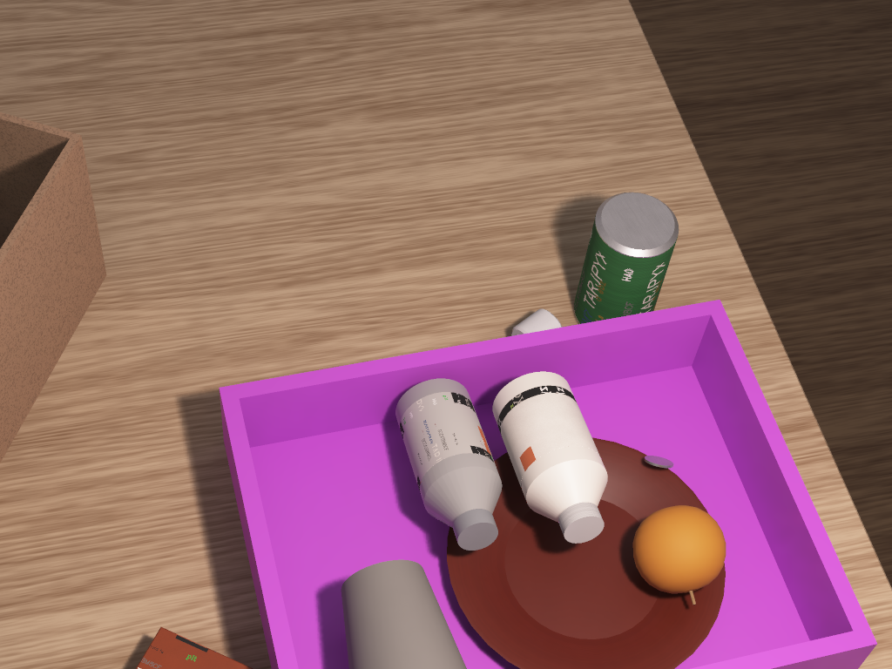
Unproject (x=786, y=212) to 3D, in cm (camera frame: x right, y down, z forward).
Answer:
(58.5, -21.0, 253.0)

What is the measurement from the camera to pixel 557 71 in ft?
4.63

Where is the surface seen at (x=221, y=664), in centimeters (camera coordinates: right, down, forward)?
(-15.4, 22.6, 101.1)

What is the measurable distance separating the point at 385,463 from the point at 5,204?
0.37 m

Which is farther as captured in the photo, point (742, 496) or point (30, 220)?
point (742, 496)

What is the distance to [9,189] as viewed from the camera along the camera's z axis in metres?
1.16

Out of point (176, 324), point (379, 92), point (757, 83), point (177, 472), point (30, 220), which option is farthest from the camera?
point (757, 83)

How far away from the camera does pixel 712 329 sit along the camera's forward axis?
1162 mm

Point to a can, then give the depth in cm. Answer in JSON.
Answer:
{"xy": [625, 258], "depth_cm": 113.7}

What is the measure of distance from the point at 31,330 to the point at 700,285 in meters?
0.56

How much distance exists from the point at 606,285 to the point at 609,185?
7.43 inches

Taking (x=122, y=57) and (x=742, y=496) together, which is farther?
(x=122, y=57)

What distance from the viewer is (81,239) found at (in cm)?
115.3

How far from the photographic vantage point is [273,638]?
0.98m

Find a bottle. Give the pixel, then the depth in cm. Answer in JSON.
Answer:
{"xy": [451, 459], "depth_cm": 105.9}

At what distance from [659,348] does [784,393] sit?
11.8 centimetres

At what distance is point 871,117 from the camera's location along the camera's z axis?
8.793 feet

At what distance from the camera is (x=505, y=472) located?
112.8 centimetres

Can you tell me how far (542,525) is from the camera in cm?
111.7
